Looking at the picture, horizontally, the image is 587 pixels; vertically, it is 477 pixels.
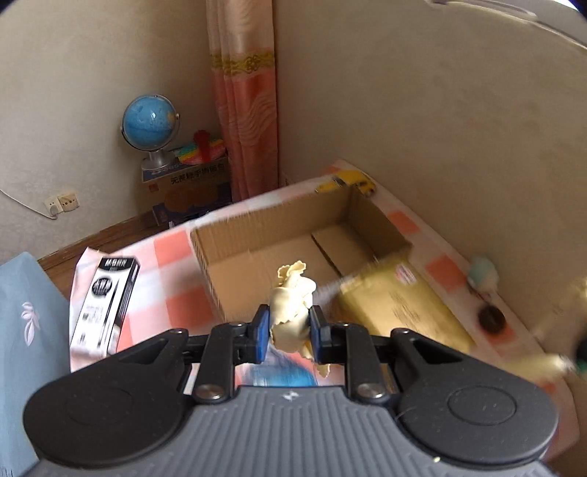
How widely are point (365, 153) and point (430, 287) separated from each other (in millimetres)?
335

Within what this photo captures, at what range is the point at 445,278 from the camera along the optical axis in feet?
1.11

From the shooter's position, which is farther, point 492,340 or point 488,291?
point 488,291

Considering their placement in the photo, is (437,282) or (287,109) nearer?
(437,282)

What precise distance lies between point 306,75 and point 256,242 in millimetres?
469

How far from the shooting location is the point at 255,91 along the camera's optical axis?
0.68m

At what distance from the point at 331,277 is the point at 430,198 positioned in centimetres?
21.8

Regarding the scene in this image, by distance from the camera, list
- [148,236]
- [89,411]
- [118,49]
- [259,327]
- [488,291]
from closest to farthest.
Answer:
[89,411], [259,327], [488,291], [118,49], [148,236]

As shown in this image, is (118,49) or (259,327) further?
(118,49)

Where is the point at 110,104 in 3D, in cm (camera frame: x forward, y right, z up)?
(78.0, -69.3, 54.7)

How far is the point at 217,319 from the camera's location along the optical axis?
30.6cm

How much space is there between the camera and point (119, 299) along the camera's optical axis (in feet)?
0.97

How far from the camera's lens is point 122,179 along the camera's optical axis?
1.00m

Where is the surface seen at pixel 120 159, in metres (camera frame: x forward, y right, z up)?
(0.945, -0.715, 0.365)

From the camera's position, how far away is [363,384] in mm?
63

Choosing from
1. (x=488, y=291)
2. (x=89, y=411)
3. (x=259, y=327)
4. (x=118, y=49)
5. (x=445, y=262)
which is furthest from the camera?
(x=118, y=49)

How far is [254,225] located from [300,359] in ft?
0.56

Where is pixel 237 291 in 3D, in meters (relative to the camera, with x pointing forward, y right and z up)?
(0.326, -0.065, -0.055)

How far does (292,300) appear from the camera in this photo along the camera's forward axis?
0.474 feet

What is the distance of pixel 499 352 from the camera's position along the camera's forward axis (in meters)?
0.25

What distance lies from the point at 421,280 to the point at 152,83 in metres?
1.10

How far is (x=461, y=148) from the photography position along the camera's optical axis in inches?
12.24

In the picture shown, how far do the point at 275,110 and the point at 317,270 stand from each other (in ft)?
2.00
